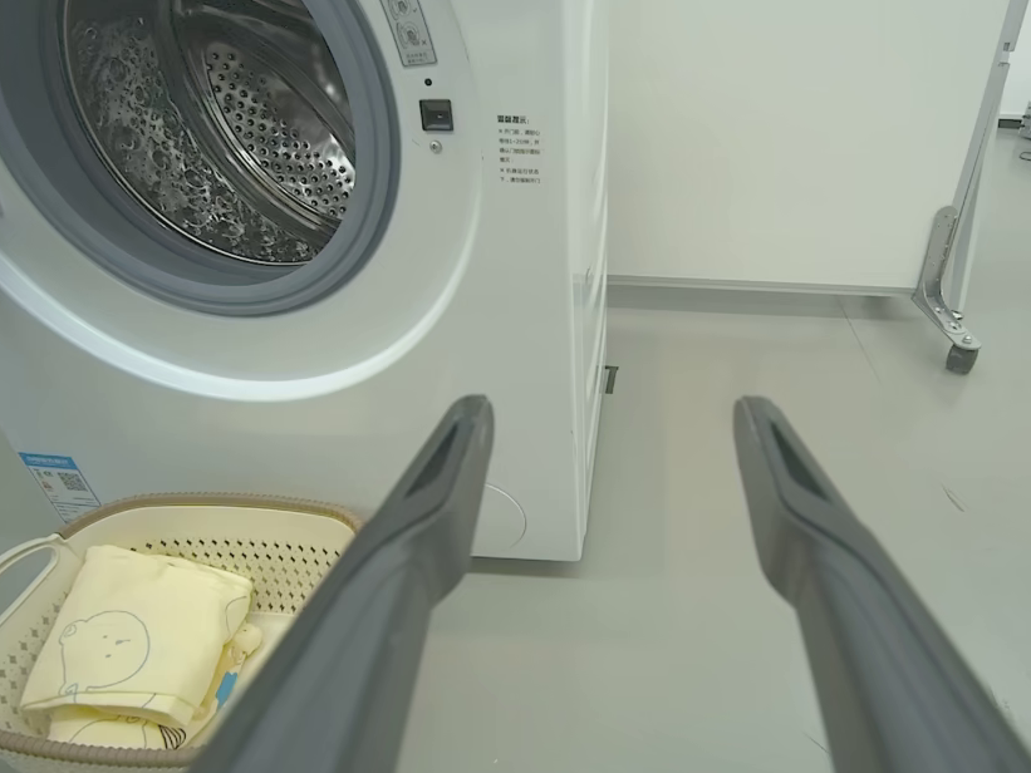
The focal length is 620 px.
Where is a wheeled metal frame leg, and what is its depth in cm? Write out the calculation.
Position in the image: (926, 298)
Edges: (931, 226), (952, 371)
Size in pixels = sqrt((952 - 931)^2 + (371 - 226)^2) = 147 px
Physical size: about 25.2 cm
Distance = focal length * physical size / size in pixels = 620 * 25.2 / 147 = 106.3 cm
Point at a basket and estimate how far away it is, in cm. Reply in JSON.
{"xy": [273, 538], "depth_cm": 56.8}
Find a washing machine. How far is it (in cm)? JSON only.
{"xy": [222, 122], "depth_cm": 76.6}
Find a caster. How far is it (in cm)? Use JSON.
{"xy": [960, 360], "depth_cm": 99.7}
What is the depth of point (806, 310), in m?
1.217
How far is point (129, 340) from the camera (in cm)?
54.3
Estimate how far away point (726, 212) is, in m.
1.044
